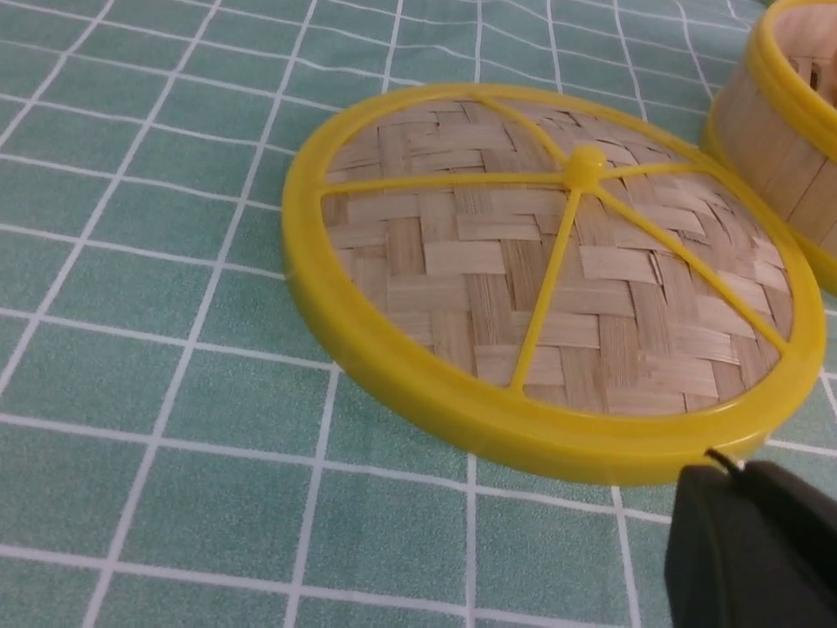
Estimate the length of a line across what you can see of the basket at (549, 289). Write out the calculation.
Real size ≈ 20.3 cm
Edge pixels: (288, 179), (810, 388)
Size in the image = √((810 − 288)² + (388 − 179)²) = 562 px
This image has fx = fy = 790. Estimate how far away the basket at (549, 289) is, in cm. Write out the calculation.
Depth = focal length × real size / size in the image = 790 × 20.3 / 562 = 28.5 cm
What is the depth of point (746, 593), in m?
0.079
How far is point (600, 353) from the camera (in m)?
0.259
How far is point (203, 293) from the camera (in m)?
0.272
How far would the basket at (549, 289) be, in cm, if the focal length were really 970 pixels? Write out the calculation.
Depth = focal length × real size / size in the image = 970 × 20.3 / 562 = 35.0 cm
